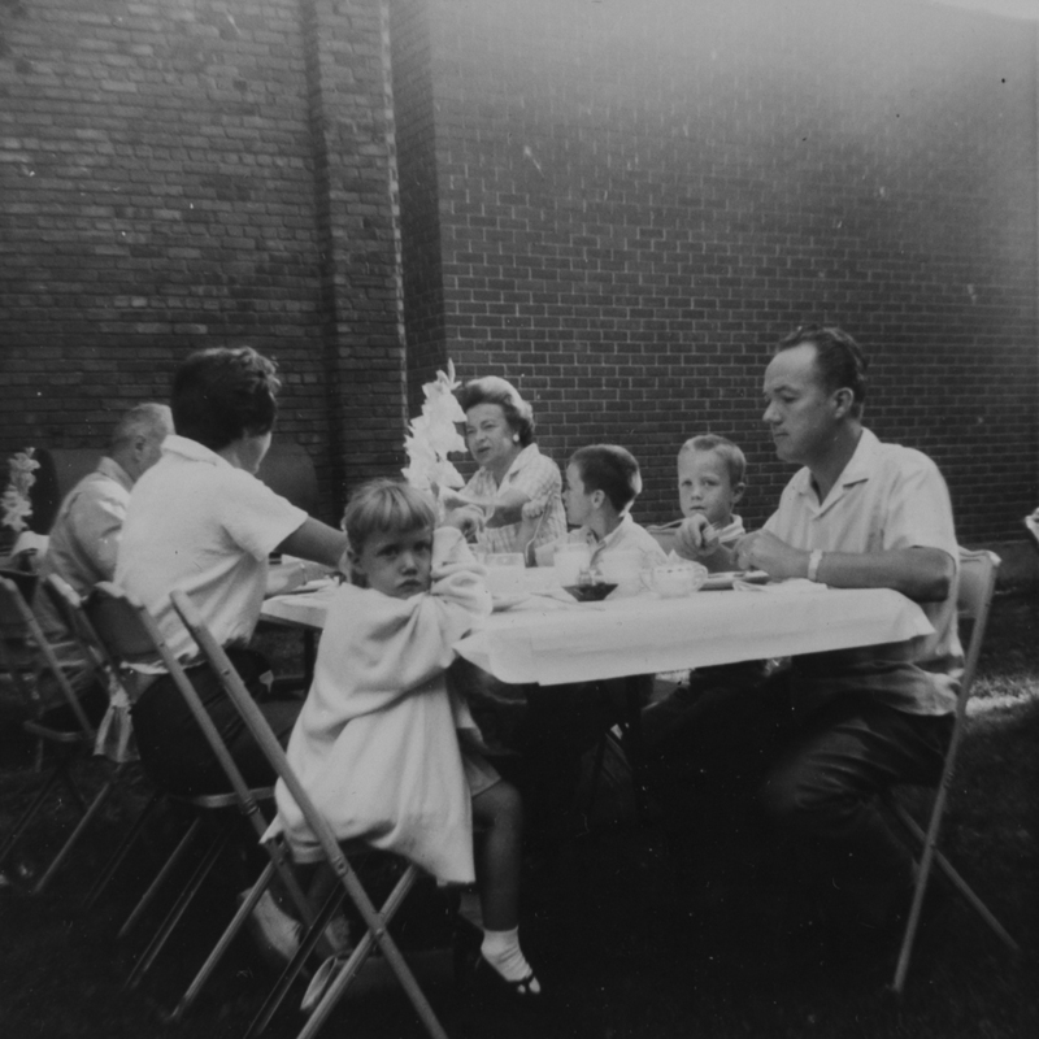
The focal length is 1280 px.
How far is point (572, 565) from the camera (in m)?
3.645
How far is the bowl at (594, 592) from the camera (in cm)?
335.5
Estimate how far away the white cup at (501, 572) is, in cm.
371.3
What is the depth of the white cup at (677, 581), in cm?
321.9
